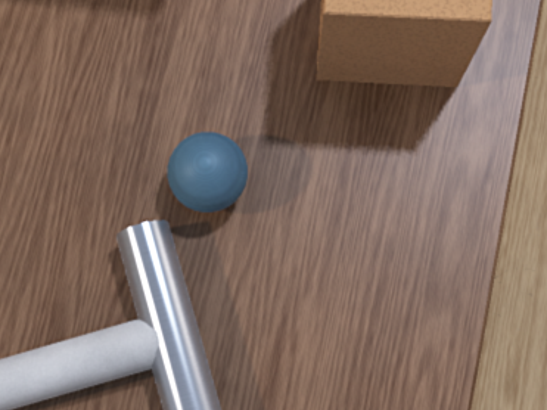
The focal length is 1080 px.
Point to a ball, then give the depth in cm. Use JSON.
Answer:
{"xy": [207, 171], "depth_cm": 51.0}

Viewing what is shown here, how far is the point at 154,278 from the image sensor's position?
0.51m

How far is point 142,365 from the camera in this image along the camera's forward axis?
1.673ft

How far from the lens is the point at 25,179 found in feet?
1.80

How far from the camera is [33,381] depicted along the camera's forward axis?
504 millimetres

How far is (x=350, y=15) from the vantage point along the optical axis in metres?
0.47

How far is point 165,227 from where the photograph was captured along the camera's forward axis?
0.52 m

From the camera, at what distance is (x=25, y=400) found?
0.51 m
